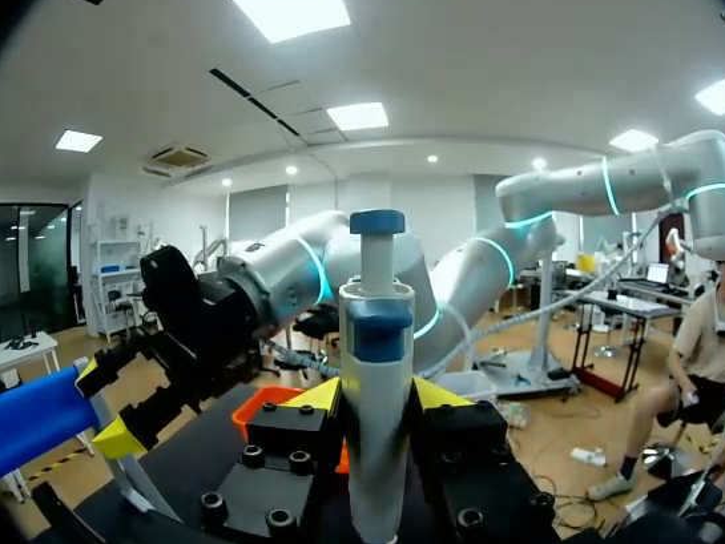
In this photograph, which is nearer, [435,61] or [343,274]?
[343,274]

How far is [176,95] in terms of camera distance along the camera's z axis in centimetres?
175.9

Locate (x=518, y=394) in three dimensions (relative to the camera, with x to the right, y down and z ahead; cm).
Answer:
(118.5, 94.2, 178.4)

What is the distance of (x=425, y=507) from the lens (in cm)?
30.5

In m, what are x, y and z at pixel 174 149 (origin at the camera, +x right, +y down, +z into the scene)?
(-2.579, -1.667, 2.971)

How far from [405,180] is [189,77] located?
164.93 inches

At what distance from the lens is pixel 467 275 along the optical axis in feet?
1.105

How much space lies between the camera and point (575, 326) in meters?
3.182

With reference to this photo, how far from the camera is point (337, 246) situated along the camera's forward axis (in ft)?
0.938

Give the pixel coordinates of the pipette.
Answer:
(377, 382)

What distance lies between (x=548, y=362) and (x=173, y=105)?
13.706ft

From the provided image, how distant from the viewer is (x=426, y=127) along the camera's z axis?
312.3cm

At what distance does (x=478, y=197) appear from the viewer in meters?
4.936

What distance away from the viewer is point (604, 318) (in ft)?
9.258

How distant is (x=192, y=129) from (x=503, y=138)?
394.1cm

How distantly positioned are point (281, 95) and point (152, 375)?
2.989m

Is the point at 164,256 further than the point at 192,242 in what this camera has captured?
No

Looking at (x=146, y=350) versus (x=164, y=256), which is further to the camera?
(x=146, y=350)
